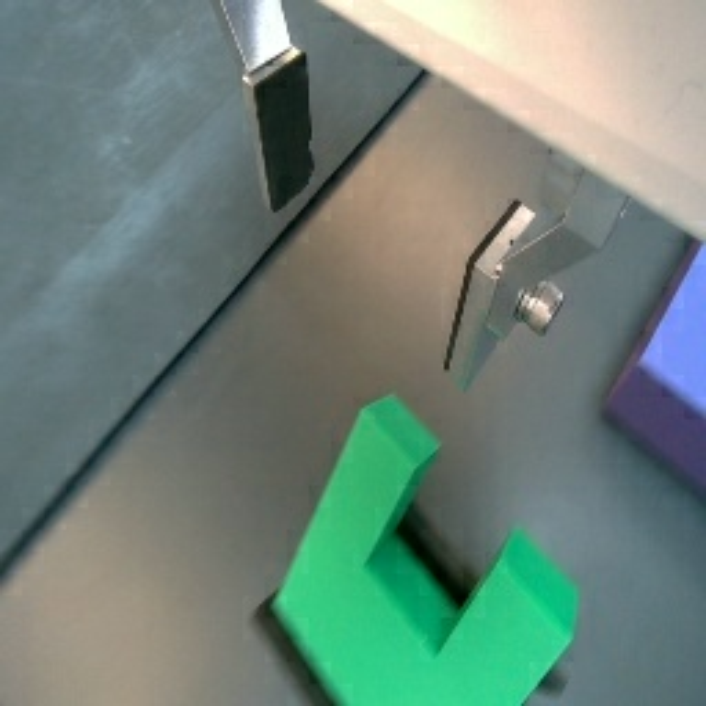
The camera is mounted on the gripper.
> what is distance of pixel column 161, row 439 to the camera
297 millimetres
> What's the distance from my viewpoint to pixel column 677, row 335?
221 millimetres
> How much distance lies between pixel column 161, row 439 and pixel column 191, row 208, point to point?
125 millimetres
> camera to pixel column 442, row 646 distance pls
176 millimetres
> distance from camera to pixel column 224, row 100?
312 millimetres
> What is the depth value of pixel column 125, row 219?
291 millimetres
> Distance between pixel column 442, row 646 and pixel column 224, row 100 please
296 millimetres
> Is pixel column 514, row 445 at less than 600 millimetres from the camera? Yes or no?
yes
